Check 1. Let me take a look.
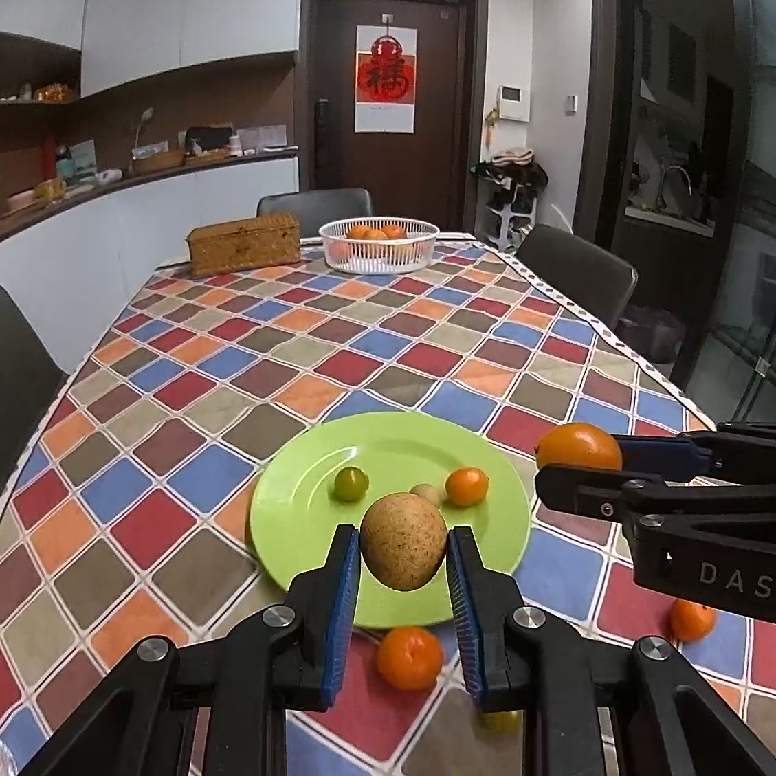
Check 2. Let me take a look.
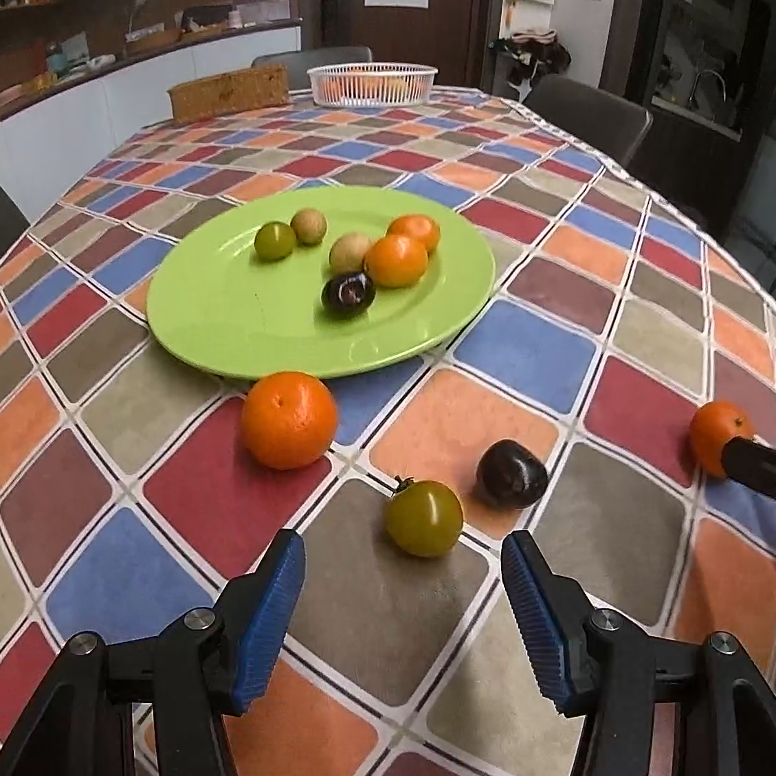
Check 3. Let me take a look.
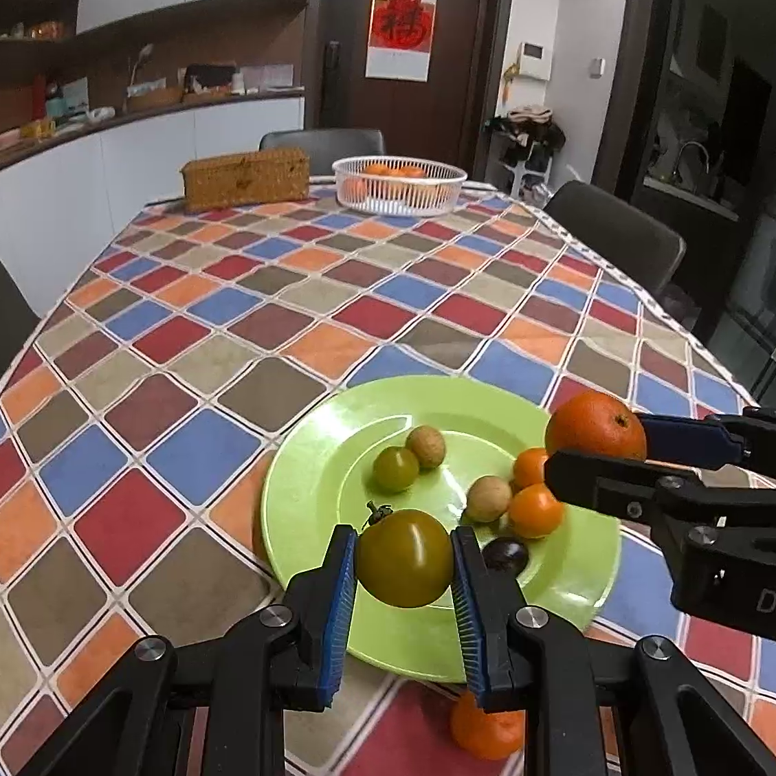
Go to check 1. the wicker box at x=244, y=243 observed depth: 82.5 centimeters
